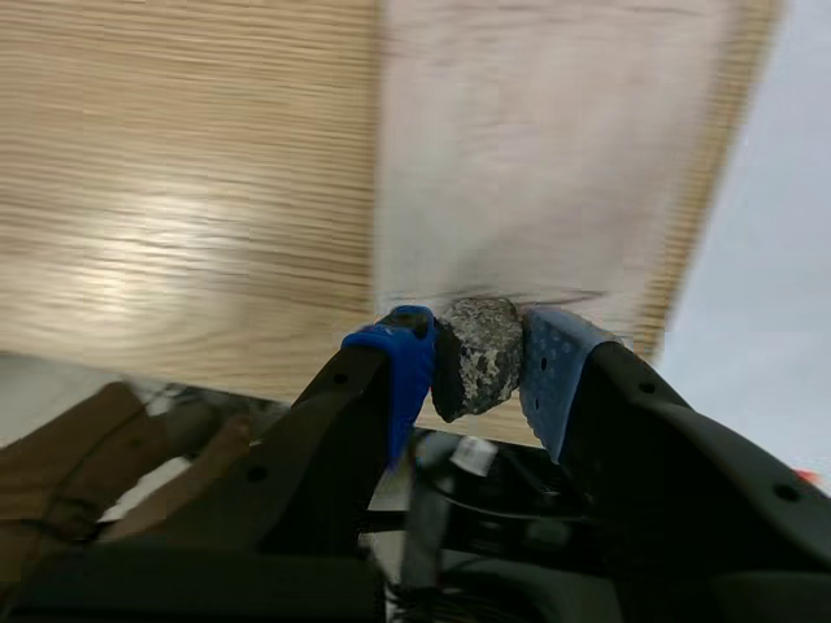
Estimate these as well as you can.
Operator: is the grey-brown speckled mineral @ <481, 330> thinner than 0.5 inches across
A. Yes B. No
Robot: B
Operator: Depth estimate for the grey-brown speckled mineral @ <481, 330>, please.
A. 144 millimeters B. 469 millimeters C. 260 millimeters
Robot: A
